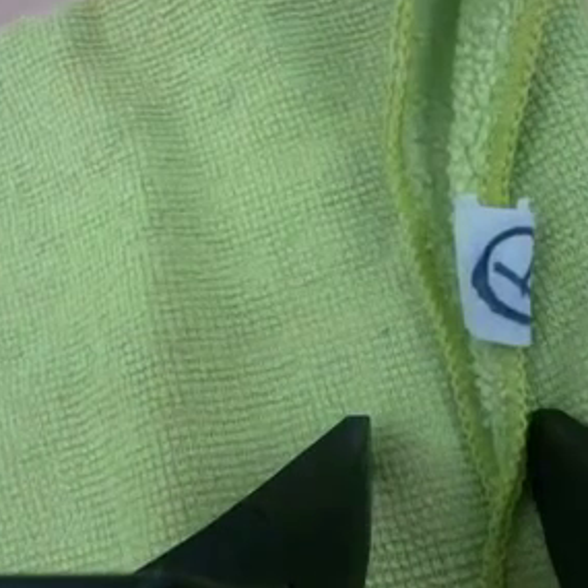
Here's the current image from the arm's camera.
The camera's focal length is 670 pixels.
how long is the thing, the white label
Approximately 2.1 centimetres

width of the white label?
Approximately 1.1 centimetres

At what distance from the camera does the white label appear?
Approximately 10.2 centimetres

